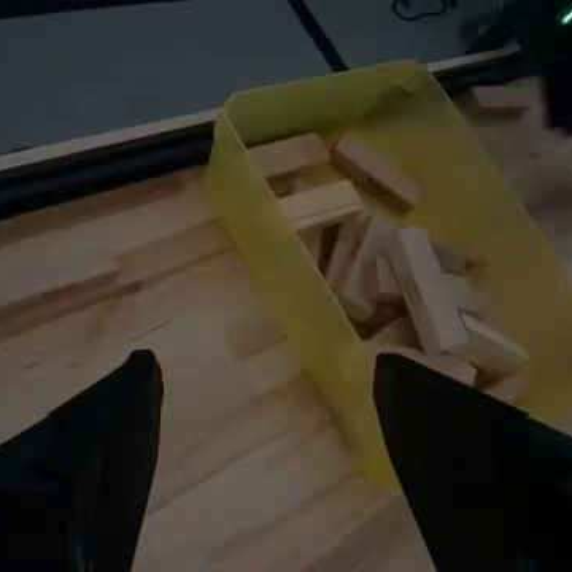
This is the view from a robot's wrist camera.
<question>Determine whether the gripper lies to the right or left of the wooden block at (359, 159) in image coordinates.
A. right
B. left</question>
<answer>B</answer>
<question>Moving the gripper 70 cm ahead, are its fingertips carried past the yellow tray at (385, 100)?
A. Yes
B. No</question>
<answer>A</answer>
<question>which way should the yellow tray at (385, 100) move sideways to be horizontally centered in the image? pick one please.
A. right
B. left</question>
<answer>B</answer>
